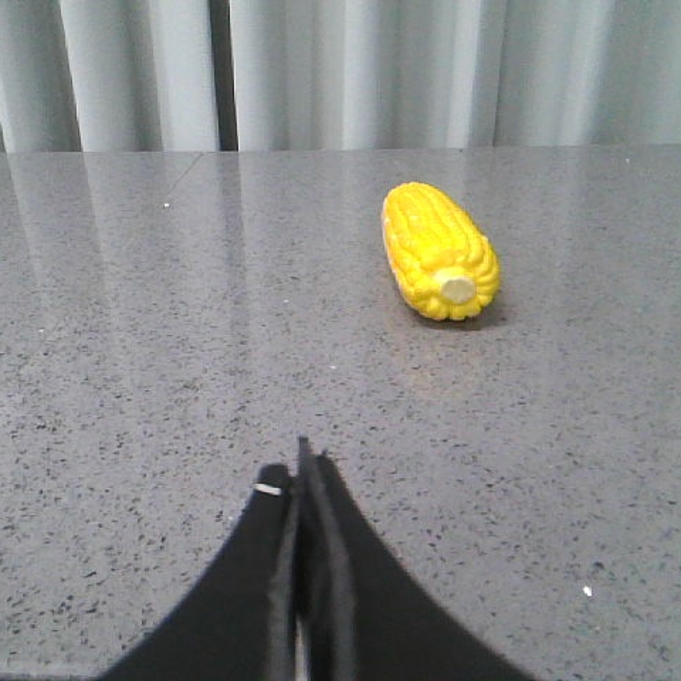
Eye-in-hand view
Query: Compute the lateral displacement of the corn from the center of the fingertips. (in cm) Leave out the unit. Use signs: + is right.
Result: 7.0
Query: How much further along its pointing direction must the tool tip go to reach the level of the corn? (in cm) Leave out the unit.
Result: 23.8
